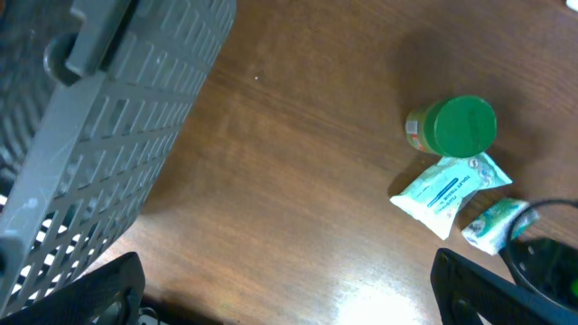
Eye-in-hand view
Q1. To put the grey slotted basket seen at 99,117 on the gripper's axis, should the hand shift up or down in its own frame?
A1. up

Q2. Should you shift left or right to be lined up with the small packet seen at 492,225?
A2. right

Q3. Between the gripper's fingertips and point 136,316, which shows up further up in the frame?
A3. the gripper's fingertips

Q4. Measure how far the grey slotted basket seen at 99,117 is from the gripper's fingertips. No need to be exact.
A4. 143 millimetres

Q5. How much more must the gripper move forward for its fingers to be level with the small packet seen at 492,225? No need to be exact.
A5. 230 millimetres

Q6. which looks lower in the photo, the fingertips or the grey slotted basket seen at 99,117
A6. the fingertips

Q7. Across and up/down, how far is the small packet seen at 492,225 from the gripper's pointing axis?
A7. right: 259 millimetres and down: 163 millimetres

